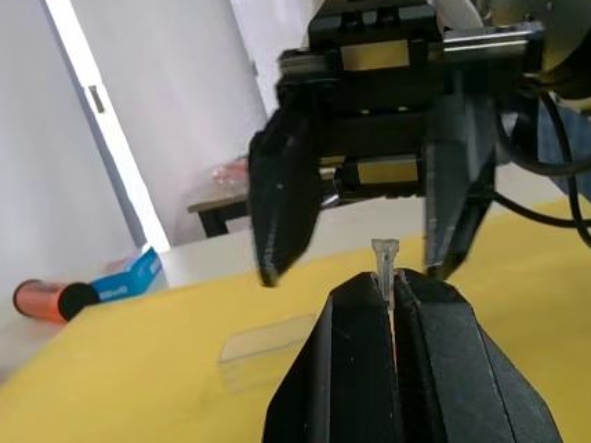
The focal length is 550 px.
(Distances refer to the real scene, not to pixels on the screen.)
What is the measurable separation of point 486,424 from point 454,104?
12.3 centimetres

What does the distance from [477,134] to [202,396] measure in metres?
0.26

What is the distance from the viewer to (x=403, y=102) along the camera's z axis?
0.557 feet

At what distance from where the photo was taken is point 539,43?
0.16 metres

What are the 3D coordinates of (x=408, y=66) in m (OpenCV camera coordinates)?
(0.033, -0.046, 0.162)

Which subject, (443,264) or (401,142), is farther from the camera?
(401,142)

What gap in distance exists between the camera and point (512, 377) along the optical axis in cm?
6.6

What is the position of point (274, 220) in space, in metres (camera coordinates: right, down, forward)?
(-0.006, 0.000, 0.145)

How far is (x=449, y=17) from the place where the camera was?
17.0 centimetres

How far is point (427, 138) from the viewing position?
0.544 feet

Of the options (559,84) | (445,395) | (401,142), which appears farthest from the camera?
(559,84)

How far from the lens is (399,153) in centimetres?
17.8

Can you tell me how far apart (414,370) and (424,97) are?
0.382 feet

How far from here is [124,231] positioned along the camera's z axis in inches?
49.00

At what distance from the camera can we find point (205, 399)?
0.34 metres

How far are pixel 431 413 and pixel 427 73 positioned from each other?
0.403 ft

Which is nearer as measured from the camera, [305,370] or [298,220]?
[305,370]
